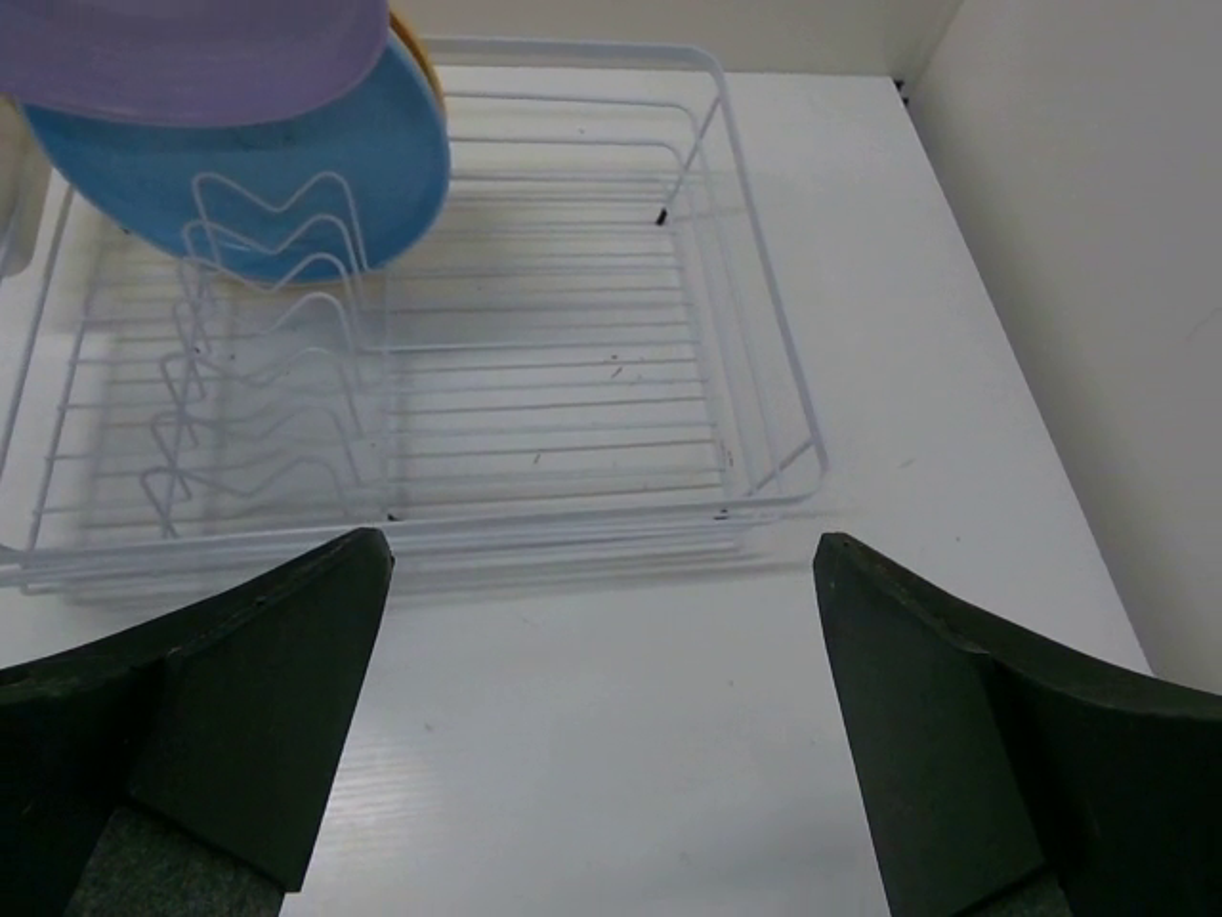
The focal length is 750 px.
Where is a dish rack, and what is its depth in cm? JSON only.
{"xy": [566, 377], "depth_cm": 47.8}
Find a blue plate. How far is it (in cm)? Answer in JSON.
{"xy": [379, 138], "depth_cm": 39.6}
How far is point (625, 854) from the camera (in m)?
0.36
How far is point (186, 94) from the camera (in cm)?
33.1
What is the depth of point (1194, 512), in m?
0.43
